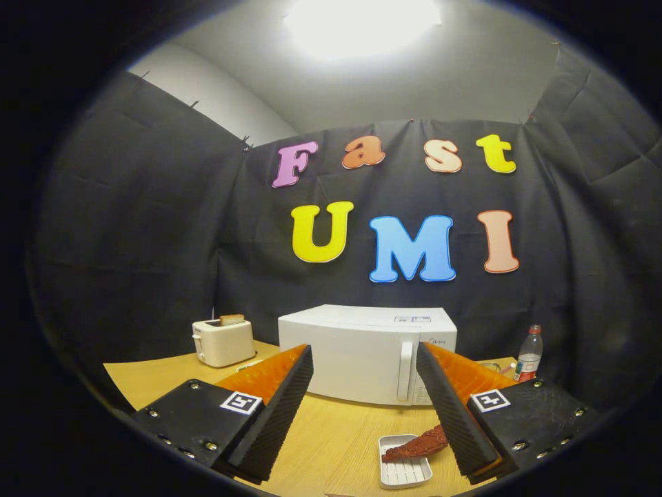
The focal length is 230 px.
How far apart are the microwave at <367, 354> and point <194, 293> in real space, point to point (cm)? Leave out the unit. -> 96
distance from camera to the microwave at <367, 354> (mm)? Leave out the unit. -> 400
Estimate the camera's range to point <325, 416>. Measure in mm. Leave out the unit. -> 353
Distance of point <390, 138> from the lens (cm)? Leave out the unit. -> 105
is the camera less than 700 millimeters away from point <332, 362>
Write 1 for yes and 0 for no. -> 1
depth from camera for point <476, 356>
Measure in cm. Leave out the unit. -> 62
